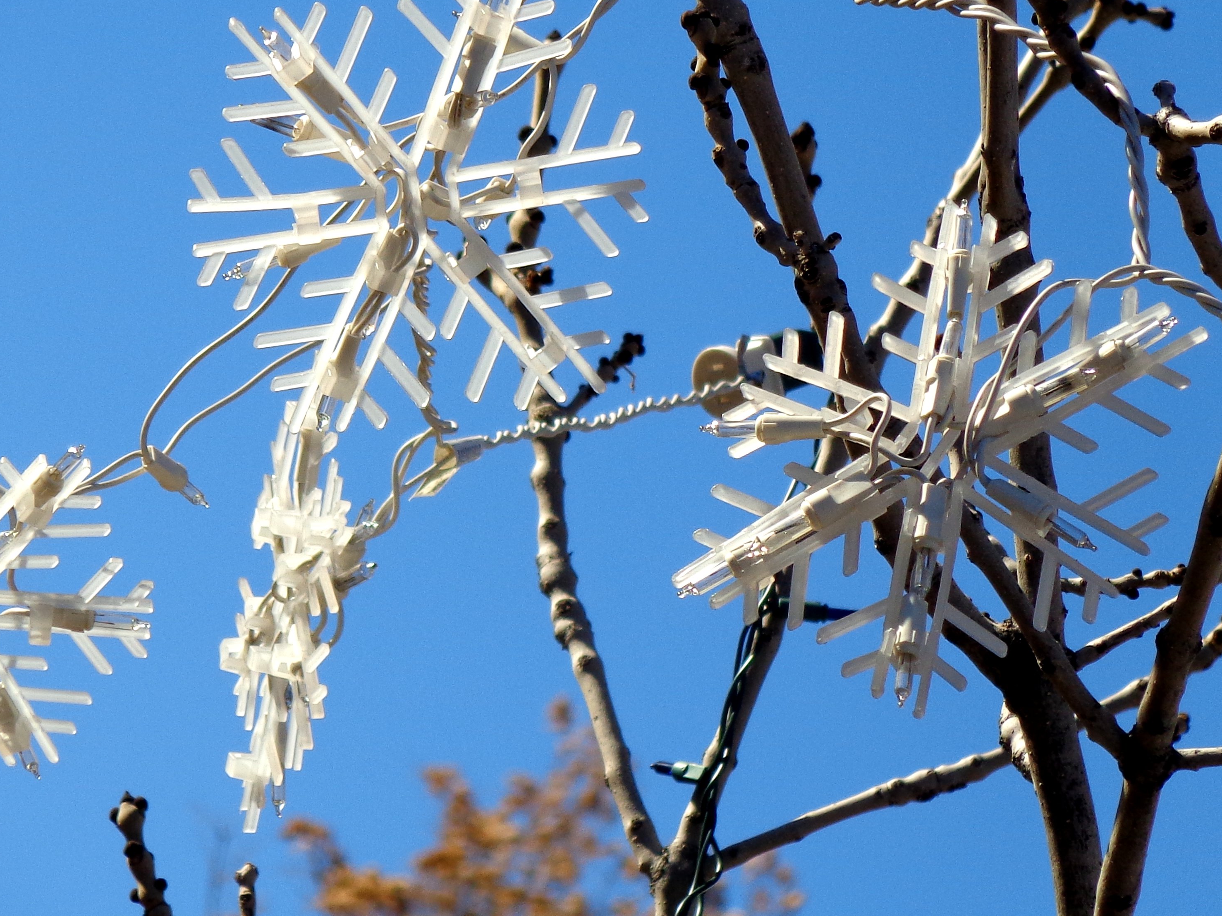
From this vantage point, how far off is the white electrical wire seen at <610, 415>?
[A] 61 mm [B] 124 mm [C] 511 mm [D] 252 mm
Answer:
C
Tell me which of the twisted white wire seen at <962, 11> and pixel <1051, 740> is more distant from the lens.
[A] pixel <1051, 740> [B] the twisted white wire seen at <962, 11>
Answer:
A
how far away is the white plastic snowflake ornament seen at <944, 454> from the camera in this shot
[A] 262 mm [B] 94 mm [C] 438 mm [D] 157 mm
Answer:
C
Looking at this photo, what's the depth of pixel <261, 787>?
[A] 279 mm [B] 517 mm
Answer:
B
What's the camera's distance to pixel <944, 471>?
[A] 136 mm [B] 245 mm [C] 76 mm [D] 440 mm
Answer:
D
